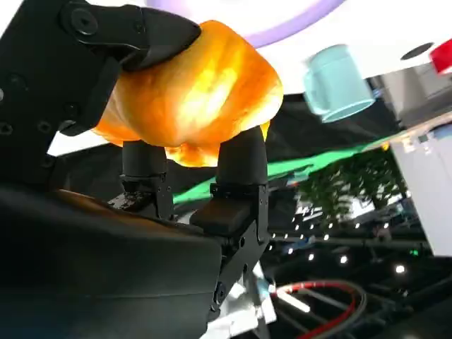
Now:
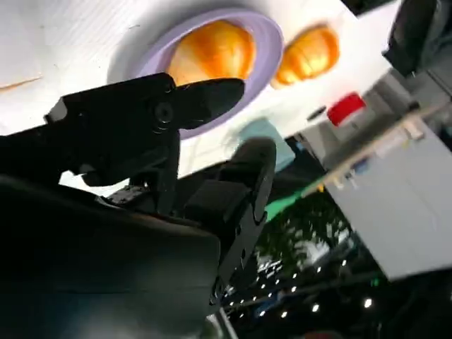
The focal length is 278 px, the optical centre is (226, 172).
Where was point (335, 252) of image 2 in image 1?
[379, 213]
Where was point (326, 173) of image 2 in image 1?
[399, 130]
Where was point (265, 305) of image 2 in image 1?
[295, 244]
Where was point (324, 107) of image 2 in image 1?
[429, 45]
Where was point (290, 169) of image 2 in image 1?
[357, 118]
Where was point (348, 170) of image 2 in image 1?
[425, 132]
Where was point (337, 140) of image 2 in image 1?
[423, 94]
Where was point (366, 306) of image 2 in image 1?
[397, 271]
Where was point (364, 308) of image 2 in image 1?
[394, 272]
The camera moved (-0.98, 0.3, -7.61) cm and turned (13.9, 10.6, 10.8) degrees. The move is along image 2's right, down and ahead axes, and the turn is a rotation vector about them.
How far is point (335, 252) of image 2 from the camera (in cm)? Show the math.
In image 1: (379, 213)
Lens distortion: small
Corrected for the turn = (379, 213) rotated by (-13.9, -10.6, -10.8) degrees = (335, 254)
Disparity in y = 254 - 252 = 2 px, too small to triangulate
Depth: about 411.5 cm
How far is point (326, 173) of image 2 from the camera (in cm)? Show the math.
In image 1: (399, 130)
Lens distortion: small
Corrected for the turn = (399, 130) rotated by (-13.9, -10.6, -10.8) degrees = (329, 174)
Disparity in x = 329 - 326 = 3 px, too small to triangulate
Depth: about 128.3 cm
